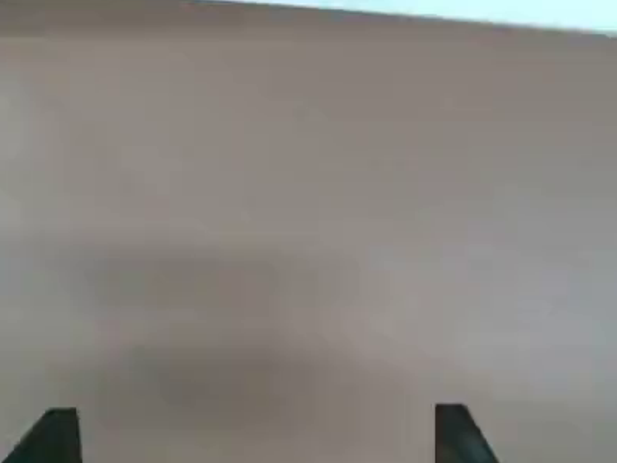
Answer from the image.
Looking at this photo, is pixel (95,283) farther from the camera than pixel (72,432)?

yep

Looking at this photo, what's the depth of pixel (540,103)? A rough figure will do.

Roughly 13 inches from the viewpoint.

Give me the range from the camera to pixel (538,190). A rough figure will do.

Maybe 13 inches.

